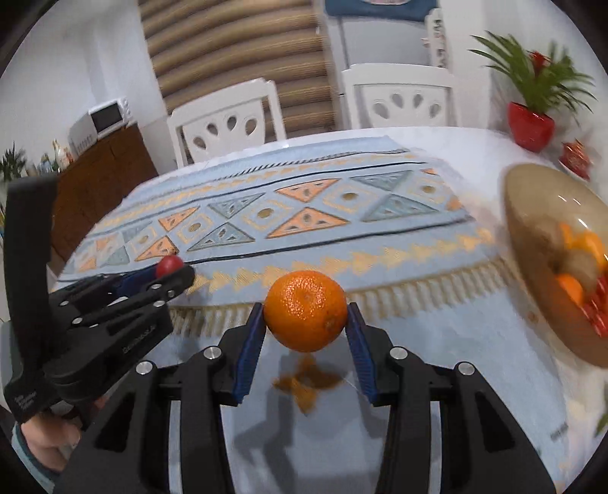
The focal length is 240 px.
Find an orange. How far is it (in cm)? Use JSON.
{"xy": [304, 306], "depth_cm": 10.5}
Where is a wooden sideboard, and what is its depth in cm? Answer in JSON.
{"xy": [110, 168], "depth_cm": 107.3}
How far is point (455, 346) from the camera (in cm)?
12.5
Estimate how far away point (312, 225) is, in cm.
24.0
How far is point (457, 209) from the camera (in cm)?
21.6
